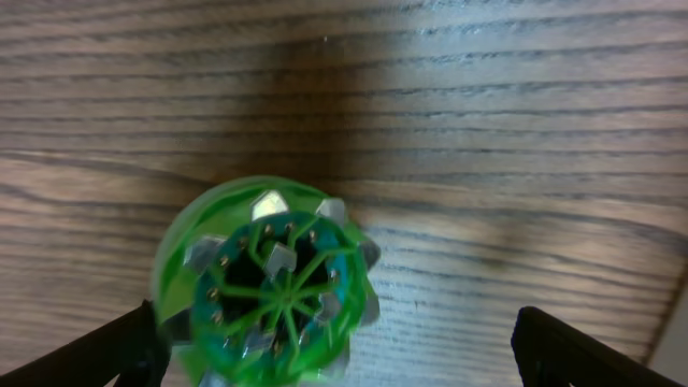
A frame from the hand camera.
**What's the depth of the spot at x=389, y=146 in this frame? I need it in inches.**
3.8

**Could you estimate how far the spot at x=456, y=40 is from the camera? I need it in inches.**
3.4

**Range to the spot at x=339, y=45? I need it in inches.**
3.5

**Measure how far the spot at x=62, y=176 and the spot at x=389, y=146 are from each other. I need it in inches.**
3.9

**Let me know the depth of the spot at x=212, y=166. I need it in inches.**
4.0

